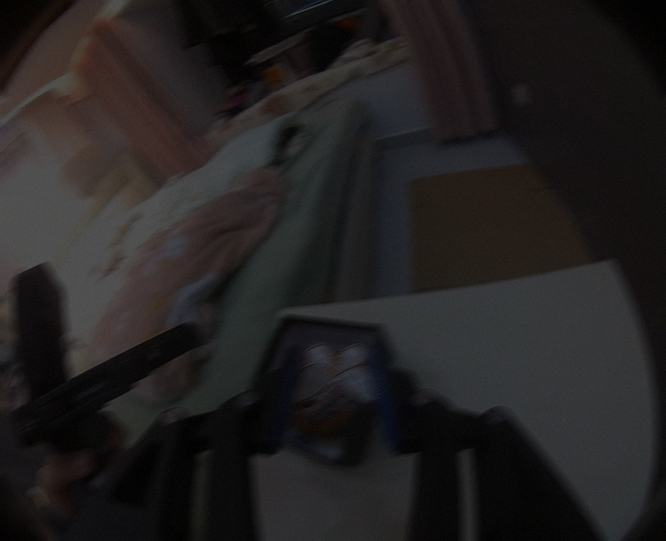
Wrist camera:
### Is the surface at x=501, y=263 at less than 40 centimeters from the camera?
no

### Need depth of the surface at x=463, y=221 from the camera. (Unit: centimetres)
approx. 88.8 centimeters

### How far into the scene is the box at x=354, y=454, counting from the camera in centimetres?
approx. 17.1 centimeters

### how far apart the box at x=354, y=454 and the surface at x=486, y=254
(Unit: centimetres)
approx. 81.3 centimeters

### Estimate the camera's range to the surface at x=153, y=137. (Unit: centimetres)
approx. 143.7 centimeters

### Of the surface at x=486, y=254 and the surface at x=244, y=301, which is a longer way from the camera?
the surface at x=486, y=254

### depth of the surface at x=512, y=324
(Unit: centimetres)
approx. 20.2 centimeters

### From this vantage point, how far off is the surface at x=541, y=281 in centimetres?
approx. 20.6 centimeters

